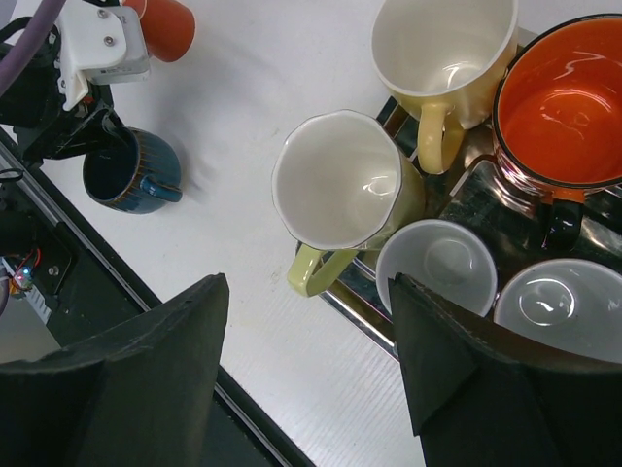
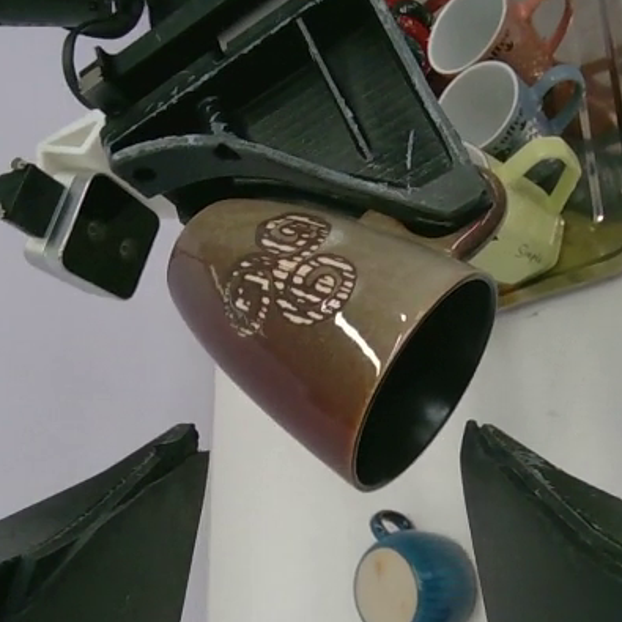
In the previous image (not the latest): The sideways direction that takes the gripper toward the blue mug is left.
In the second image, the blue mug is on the right.
